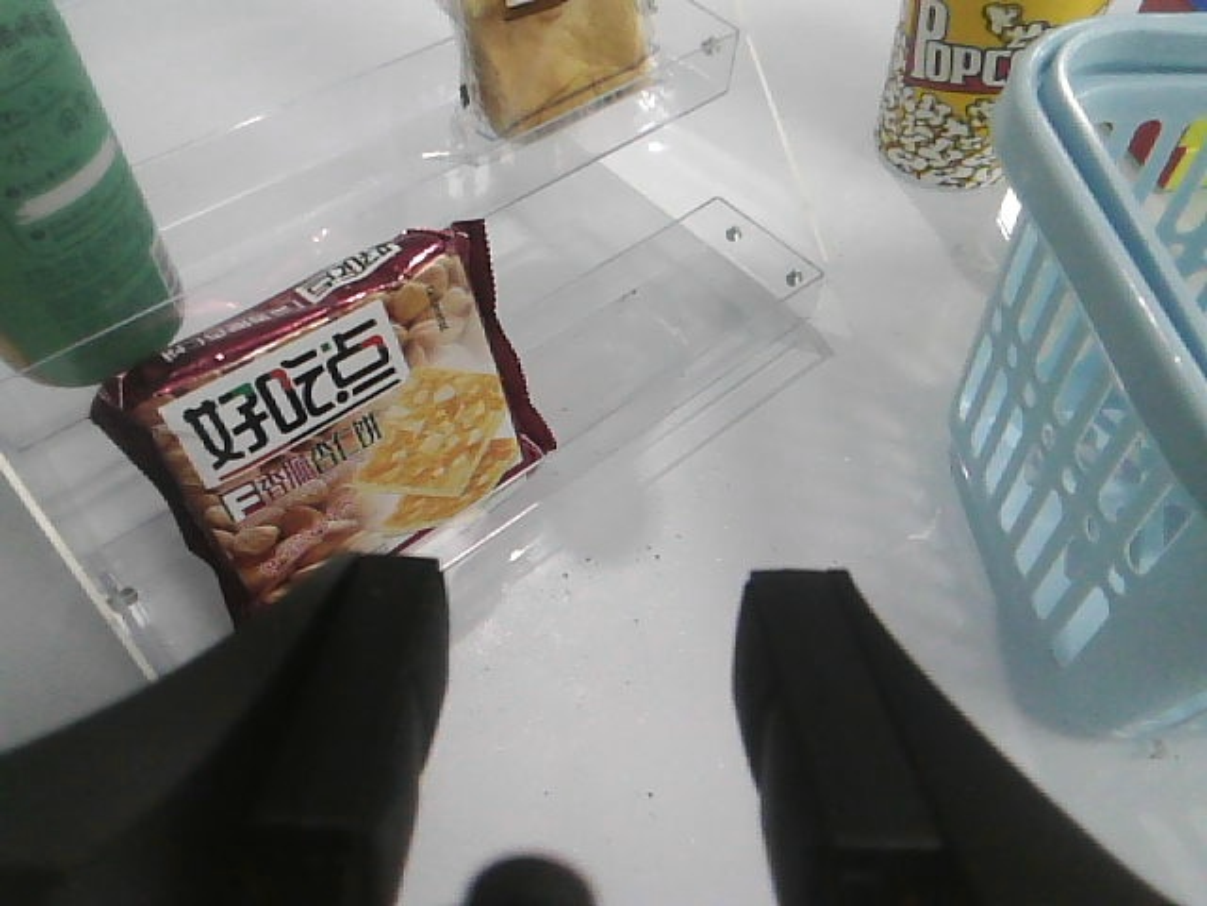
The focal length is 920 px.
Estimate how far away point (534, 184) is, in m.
0.401
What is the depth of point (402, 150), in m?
0.575
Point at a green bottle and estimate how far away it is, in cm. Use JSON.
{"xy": [89, 284], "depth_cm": 29.7}
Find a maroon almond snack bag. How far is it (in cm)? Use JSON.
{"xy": [329, 423], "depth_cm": 32.8}
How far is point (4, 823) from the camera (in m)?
0.063
